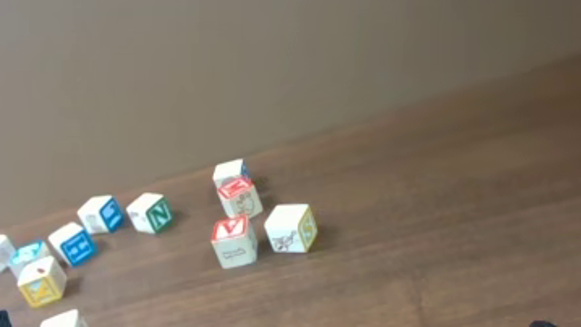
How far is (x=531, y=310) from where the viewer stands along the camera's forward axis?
317 mm

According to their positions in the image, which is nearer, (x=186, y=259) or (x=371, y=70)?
(x=186, y=259)

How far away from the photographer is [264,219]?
19.34 inches

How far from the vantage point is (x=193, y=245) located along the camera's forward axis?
1.598 ft

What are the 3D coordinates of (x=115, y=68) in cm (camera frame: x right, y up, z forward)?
(-19.6, 10.6, 57.7)

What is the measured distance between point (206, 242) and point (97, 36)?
0.26 metres

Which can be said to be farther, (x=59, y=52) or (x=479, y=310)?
(x=59, y=52)

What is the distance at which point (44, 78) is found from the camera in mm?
576

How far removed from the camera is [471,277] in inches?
13.94

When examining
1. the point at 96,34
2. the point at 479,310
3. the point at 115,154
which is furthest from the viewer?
the point at 115,154

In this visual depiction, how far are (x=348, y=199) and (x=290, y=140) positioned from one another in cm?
16.7

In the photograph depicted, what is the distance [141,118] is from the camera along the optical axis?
1.985 feet

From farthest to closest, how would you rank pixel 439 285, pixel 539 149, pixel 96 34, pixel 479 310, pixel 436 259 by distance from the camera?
pixel 96 34 > pixel 539 149 > pixel 436 259 > pixel 439 285 > pixel 479 310

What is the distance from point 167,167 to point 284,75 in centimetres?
18.1

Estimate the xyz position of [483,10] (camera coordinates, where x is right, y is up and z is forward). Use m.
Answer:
(0.208, 0.166, 0.574)

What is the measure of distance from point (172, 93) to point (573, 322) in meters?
0.45

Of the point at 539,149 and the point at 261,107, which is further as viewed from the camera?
the point at 261,107

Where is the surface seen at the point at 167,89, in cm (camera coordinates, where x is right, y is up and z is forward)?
(-14.0, 8.4, 59.1)

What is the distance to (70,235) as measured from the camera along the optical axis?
1.682ft

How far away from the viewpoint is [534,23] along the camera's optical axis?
0.58 meters

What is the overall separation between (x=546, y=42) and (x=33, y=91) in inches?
22.85

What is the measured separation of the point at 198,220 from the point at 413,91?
11.26 inches

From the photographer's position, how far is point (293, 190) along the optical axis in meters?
0.53
